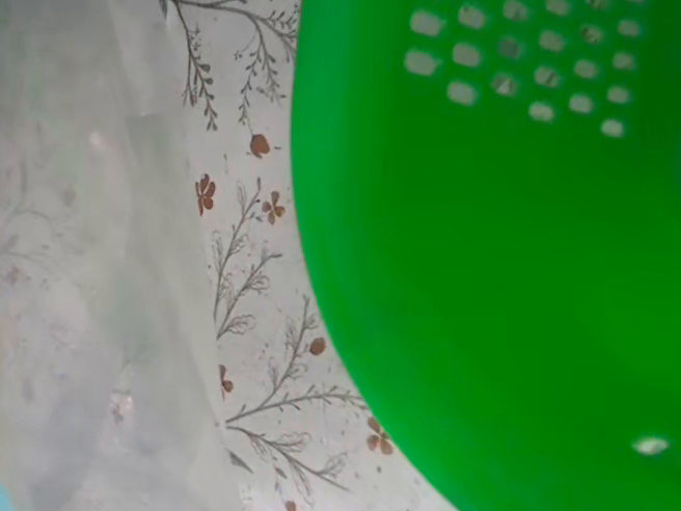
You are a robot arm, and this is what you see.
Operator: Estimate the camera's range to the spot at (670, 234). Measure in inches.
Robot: 7.3 in, roughly.
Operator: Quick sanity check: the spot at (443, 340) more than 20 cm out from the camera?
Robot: no
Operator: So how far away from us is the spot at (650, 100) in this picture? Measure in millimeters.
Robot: Close to 187 mm.
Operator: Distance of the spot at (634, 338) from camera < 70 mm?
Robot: no
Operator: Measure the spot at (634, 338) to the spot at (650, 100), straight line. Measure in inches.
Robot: Best guess: 2.5 in.
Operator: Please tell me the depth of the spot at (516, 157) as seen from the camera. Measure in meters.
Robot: About 0.164 m from the camera.
